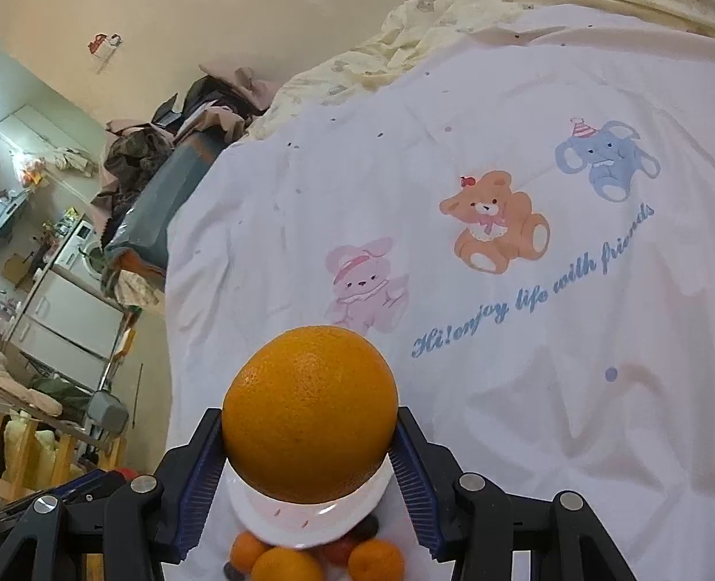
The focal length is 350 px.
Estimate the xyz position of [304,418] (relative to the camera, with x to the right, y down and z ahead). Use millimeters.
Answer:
(-14, 33, 88)

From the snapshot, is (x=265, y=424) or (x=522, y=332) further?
(x=522, y=332)

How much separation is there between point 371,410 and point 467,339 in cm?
21.4

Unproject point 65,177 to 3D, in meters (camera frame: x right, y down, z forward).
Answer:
(-2.404, -1.053, 2.132)

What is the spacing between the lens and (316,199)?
0.54 m

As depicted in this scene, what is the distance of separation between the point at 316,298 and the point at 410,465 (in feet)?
1.15

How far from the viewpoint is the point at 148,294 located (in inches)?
32.76

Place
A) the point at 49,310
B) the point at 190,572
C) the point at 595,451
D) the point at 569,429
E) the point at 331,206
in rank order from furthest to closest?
the point at 49,310, the point at 331,206, the point at 190,572, the point at 569,429, the point at 595,451

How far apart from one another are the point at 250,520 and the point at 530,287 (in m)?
0.33

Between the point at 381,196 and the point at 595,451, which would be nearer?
the point at 595,451

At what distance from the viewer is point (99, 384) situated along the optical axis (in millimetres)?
1916

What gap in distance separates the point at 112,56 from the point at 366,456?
1881 millimetres

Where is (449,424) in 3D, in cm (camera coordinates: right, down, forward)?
(7.3, 10.0, 25.2)

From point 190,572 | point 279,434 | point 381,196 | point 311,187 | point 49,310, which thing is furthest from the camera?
point 49,310

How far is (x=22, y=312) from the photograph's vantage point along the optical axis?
1.58 m

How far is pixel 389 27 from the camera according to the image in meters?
0.83

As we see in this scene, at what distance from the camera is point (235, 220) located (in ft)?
2.16

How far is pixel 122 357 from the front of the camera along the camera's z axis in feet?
6.75

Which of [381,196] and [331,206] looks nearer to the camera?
[381,196]

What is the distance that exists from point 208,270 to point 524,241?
48.9 cm

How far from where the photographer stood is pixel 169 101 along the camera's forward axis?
3.632 ft

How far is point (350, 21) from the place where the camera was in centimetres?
119.9

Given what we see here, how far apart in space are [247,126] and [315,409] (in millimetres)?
1109
